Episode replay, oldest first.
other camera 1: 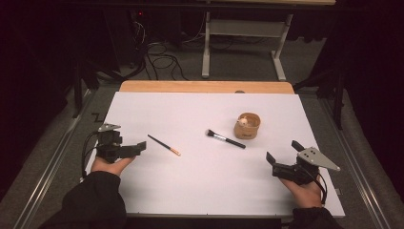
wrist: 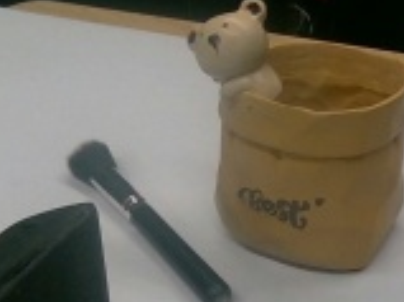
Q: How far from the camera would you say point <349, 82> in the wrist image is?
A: The camera is 24.6 centimetres from point <349, 82> in the wrist image.
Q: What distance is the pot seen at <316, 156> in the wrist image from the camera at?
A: 19.9 centimetres or so.
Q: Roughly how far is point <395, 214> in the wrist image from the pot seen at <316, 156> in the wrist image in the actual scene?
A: They're about 6.0 centimetres apart.
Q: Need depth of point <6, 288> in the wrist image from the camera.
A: 7.0 centimetres from the camera.
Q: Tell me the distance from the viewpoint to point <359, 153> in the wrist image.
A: Roughly 19.6 centimetres.
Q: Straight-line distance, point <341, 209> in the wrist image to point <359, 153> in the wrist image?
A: Around 2.5 centimetres.
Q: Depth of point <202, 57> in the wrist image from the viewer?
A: Roughly 21.2 centimetres from the viewpoint.
